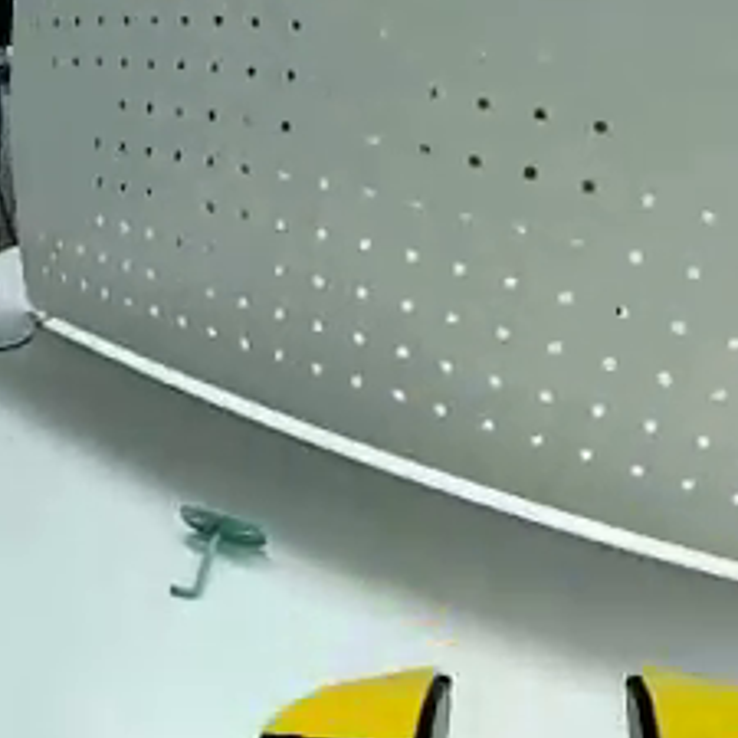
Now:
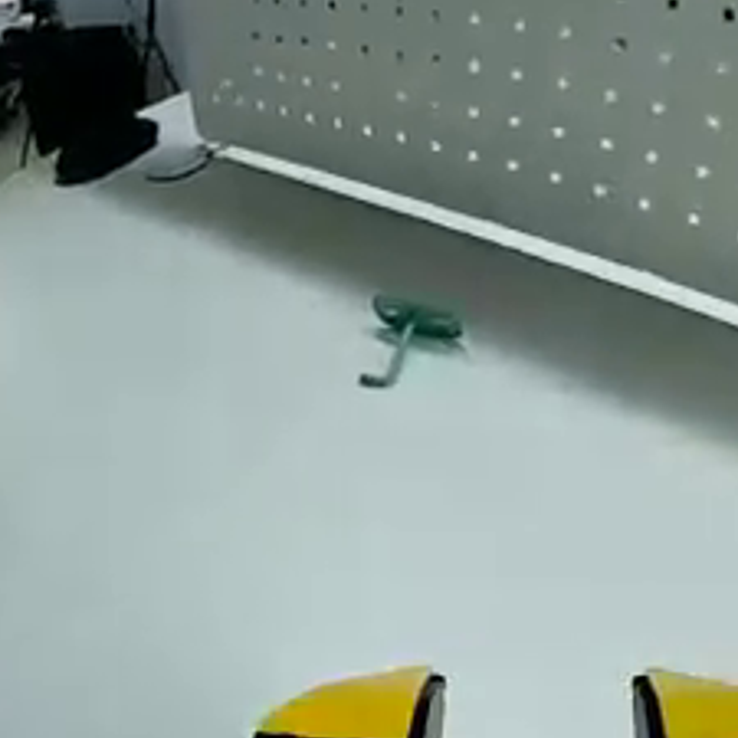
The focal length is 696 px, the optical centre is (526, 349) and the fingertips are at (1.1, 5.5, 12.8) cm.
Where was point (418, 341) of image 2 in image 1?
[225, 549]
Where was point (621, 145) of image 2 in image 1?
[422, 306]
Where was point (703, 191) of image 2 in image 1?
[504, 354]
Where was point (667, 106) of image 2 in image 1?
[471, 267]
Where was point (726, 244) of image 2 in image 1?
[527, 405]
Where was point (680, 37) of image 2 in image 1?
[490, 199]
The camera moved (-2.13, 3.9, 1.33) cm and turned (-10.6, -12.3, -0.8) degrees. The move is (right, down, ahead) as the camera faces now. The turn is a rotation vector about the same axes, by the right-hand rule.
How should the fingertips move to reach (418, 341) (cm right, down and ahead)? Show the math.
Same point in image 1: (225, 549)
Lens distortion: too large to triangulate
Estimated depth ~ 32.4 cm
Right of the camera = (x - centre x) * depth / focal length = (418 - 526) * 32.4 / 696 = -5.0 cm
Down from the camera = (y - centre y) * depth / focal length = (341 - 349) * 32.4 / 696 = -0.4 cm
From the fingertips = (right, down, depth) - fingertips = (-5.0, -0.4, 32.4) - (1.1, 5.5, 12.8) = (-6.1, -5.9, 19.6) cm
Would the fingertips close on that exact spot? no
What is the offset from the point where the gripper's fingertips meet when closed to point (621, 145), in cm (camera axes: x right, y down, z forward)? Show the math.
Same point in image 1: (422, 306)
Lens distortion: small
Corrected for the turn = (422, 306) rotated by (10.6, 12.3, 0.8) degrees = (573, 174)
Disparity in x = 573 - 621 = -48 px
Pixels from centre = 573 - 526 = 47 px
Depth = (focal length * move right - pixels from centre * move ahead) / disparity = (696 * (-2.13) - 47 * 1.33) / (-48) = (-1482.48 - 62.51) / (-48) = -1544.99 / (-48) = 32.2 cm
Right of the camera ~ 4.5 cm
Down from the camera ~ -9.8 cm
From the fingertips = (right, down, depth) - fingertips = (4.5, -9.8, 32.2) - (1.1, 5.5, 12.8) = (3.4, -15.3, 19.4) cm
Would the fingertips close on that exact spot? no
